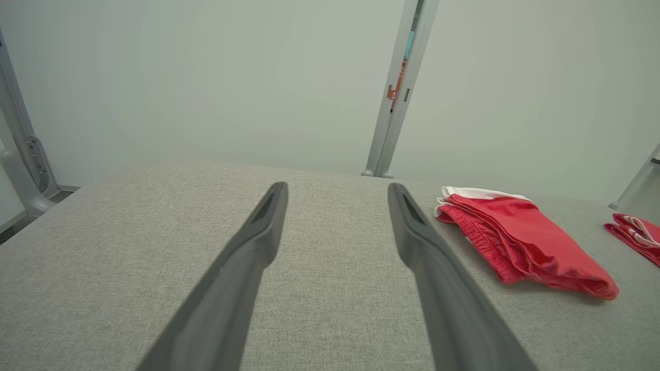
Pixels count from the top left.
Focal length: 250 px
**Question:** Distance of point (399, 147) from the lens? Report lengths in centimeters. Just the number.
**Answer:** 76.8

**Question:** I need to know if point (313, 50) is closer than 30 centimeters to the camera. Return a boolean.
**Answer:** false

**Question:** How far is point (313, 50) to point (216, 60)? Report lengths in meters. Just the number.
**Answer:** 0.245

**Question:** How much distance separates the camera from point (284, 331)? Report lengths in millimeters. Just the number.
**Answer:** 200

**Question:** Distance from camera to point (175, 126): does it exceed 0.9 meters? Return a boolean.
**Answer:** false

